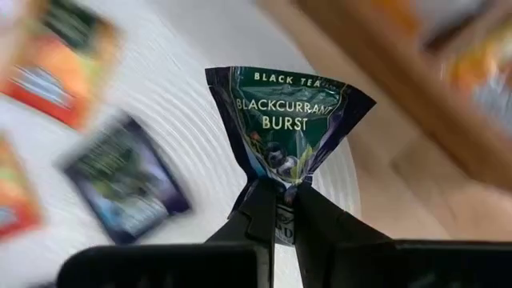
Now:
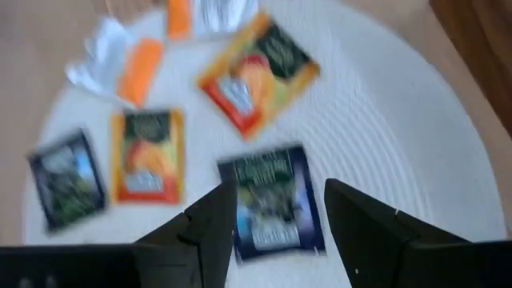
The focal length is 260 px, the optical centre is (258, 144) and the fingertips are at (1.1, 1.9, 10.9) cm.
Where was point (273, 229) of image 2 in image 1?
[137, 209]
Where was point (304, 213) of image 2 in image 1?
[162, 182]
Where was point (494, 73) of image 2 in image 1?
out of view
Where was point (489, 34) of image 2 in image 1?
out of view
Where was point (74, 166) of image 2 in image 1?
out of view
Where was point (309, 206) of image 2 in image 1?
[164, 173]
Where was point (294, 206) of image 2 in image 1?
[150, 178]
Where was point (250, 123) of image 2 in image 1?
[74, 112]
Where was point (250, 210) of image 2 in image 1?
[110, 200]
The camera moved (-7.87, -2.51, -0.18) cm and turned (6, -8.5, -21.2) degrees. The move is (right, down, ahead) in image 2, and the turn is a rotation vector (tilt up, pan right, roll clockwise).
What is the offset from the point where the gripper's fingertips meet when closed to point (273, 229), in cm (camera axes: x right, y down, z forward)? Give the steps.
In image 1: (137, 209)
Lens distortion: small
Without the rotation = (137, 209) rotated by (-6, 8.5, 21.2) degrees = (159, 193)
Parallax in x = 159 - 273 = -114 px
Pixels from centre = 159 - 258 = -99 px
Depth = (focal length · move right - pixels from centre · move ahead) / parallax = (260 · (-7.87) - (-99) · (-0.18)) / (-114) = (-2046.2 - 17.82) / (-114) = -2064.02 / (-114) = 18.1 cm
Right of the camera = (x - centre x) · depth / focal length = (273 - 258) · 18.1 / 260 = 1.0 cm
Down from the camera = (y - centre y) · depth / focal length = (229 - 144) · 18.1 / 260 = 5.9 cm
Offset = (right, down, depth) - fingertips = (1.0, 5.9, 18.1) - (1.1, 1.9, 10.9) = (-0.1, 4.0, 7.2) cm
Would closing now pinch that exact spot? no
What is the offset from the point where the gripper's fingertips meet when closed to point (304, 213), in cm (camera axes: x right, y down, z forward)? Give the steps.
In image 1: (162, 182)
Lens distortion: small
Without the rotation = (162, 182) rotated by (-6, 8.5, 21.2) degrees = (190, 178)
Parallax in x = 190 - 304 = -114 px
Pixels from centre = 190 - 258 = -68 px
Depth = (focal length · move right - pixels from centre · move ahead) / parallax = (260 · (-7.87) - (-68) · (-0.18)) / (-114) = (-2046.2 - 12.24) / (-114) = -2058.44 / (-114) = 18.1 cm
Right of the camera = (x - centre x) · depth / focal length = (304 - 258) · 18.1 / 260 = 3.2 cm
Down from the camera = (y - centre y) · depth / focal length = (213 - 144) · 18.1 / 260 = 4.8 cm
Offset = (right, down, depth) - fingertips = (3.2, 4.8, 18.1) - (1.1, 1.9, 10.9) = (2.1, 2.9, 7.2) cm
Would closing now pinch that exact spot? no
